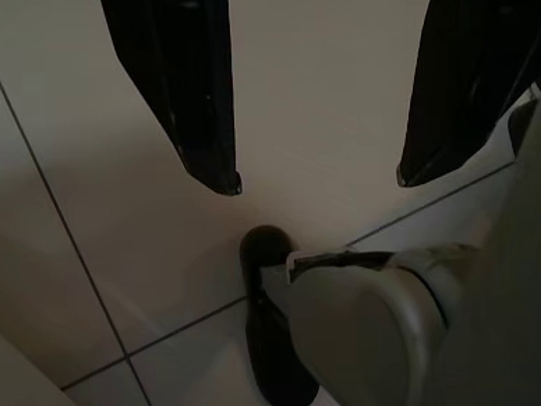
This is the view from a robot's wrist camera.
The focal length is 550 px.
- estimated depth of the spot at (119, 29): 7.7 cm
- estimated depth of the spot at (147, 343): 58.3 cm
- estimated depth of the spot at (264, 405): 58.1 cm
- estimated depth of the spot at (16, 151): 62.5 cm
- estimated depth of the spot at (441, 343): 21.1 cm
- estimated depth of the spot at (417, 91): 10.0 cm
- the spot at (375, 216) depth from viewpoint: 63.6 cm
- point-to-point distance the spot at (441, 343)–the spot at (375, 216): 43.0 cm
